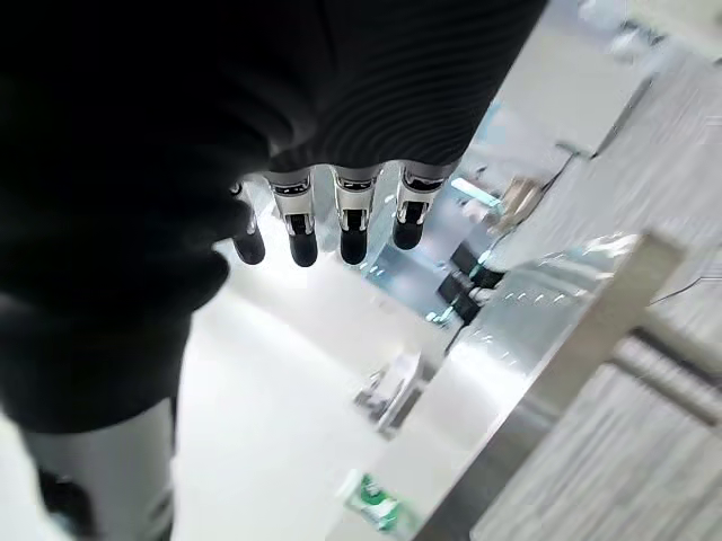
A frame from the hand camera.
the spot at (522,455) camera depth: 28.7 centimeters
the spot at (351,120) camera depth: 6.9 centimeters
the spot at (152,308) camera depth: 5.3 centimeters
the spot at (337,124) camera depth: 7.0 centimeters
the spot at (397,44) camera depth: 5.6 centimeters
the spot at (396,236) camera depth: 18.5 centimeters
